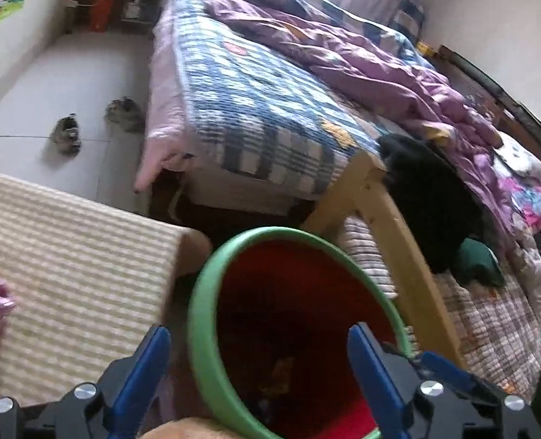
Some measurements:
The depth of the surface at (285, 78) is 70 cm.
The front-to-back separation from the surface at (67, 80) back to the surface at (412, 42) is 128 cm.
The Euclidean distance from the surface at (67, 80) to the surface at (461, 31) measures 309 cm.
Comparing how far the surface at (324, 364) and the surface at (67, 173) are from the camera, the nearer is the surface at (324, 364).
